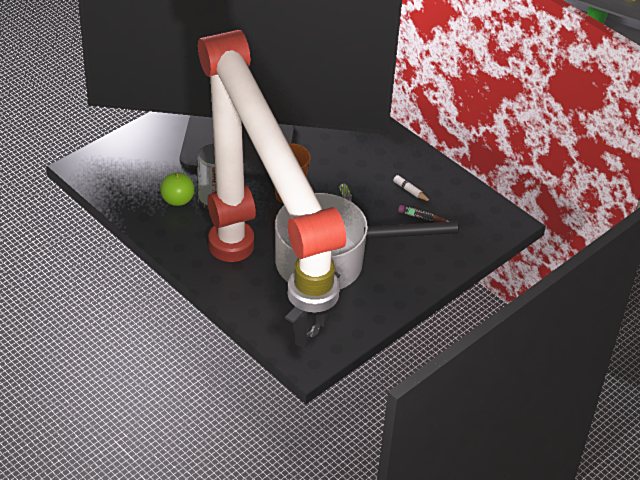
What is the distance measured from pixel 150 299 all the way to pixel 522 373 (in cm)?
125.1

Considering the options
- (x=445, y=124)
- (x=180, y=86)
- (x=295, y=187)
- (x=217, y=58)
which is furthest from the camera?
(x=445, y=124)

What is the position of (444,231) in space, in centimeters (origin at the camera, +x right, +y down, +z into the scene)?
(22.7, -1.5, 257.0)

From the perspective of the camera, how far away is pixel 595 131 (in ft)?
9.831

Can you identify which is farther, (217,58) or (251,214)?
(251,214)

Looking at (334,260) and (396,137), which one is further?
(396,137)

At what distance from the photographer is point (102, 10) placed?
2.664 metres

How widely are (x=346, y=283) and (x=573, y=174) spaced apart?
752 mm

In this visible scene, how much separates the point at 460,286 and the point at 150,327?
1.045 metres

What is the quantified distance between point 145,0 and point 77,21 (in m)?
1.688

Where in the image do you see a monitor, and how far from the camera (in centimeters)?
[289, 62], 270.9 centimeters

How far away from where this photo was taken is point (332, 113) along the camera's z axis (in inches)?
109.80

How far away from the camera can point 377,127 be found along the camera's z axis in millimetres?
2803

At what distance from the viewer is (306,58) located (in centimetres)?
269.8

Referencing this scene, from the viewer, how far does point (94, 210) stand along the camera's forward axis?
8.976 feet

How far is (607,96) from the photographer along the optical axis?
9.582ft

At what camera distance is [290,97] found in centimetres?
277.0

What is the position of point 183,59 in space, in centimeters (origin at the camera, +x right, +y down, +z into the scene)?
(-26.4, -34.9, 272.8)
